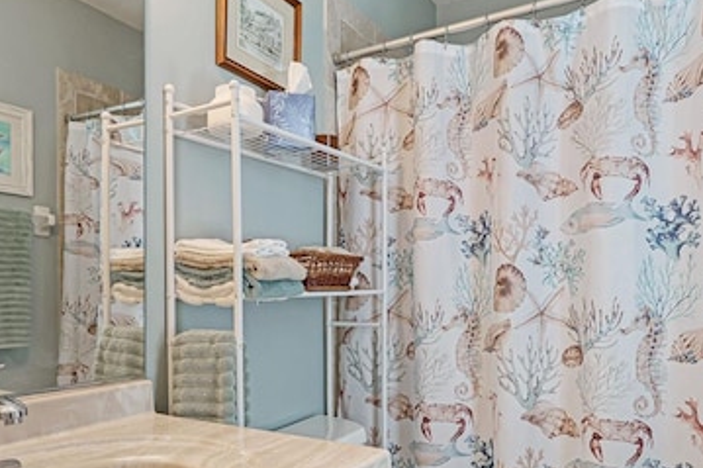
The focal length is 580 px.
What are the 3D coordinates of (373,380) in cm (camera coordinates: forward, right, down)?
(175, 7, 46)

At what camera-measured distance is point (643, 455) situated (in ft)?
4.56

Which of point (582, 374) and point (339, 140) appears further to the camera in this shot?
point (339, 140)

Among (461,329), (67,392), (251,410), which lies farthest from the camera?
(461,329)

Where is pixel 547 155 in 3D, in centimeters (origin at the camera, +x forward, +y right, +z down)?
(158, 52, -20)

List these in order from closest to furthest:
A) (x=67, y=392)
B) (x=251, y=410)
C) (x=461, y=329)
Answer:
1. (x=67, y=392)
2. (x=251, y=410)
3. (x=461, y=329)

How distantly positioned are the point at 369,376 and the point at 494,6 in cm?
166

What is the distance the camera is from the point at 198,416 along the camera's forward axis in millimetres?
1115

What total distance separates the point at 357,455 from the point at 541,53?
124 cm

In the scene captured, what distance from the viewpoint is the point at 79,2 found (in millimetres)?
1091

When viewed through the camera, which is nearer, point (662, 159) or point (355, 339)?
point (662, 159)

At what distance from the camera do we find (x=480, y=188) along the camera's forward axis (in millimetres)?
1688

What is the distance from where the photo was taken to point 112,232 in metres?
1.11

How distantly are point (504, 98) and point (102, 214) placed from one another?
43.1 inches

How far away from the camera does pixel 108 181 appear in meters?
1.11

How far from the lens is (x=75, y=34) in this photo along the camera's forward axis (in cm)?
108

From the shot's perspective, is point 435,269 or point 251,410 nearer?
point 251,410

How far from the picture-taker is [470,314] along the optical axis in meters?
1.65

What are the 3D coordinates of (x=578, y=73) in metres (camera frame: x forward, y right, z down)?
(1.57, 0.59, -0.41)

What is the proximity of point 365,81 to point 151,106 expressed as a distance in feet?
2.60

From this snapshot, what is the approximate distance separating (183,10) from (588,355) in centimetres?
126

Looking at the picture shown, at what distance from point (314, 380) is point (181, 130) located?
0.81m

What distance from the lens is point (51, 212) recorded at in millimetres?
1010
